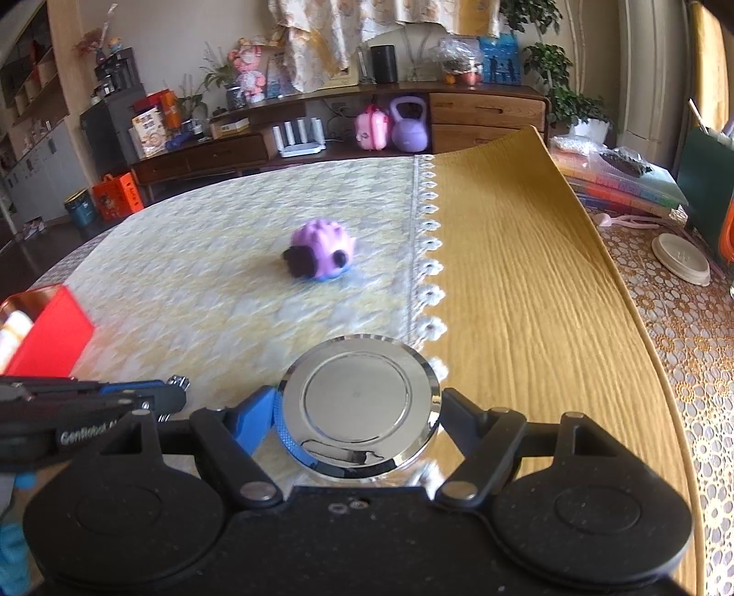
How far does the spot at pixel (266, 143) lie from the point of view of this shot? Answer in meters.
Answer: 1.572 meters
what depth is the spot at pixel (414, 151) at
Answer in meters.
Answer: 1.423 meters
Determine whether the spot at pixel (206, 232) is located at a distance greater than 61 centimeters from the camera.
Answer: No
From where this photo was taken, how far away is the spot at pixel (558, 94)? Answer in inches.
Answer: 41.1 inches
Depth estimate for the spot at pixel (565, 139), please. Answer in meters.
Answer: 0.364 meters
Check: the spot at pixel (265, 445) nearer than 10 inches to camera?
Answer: Yes
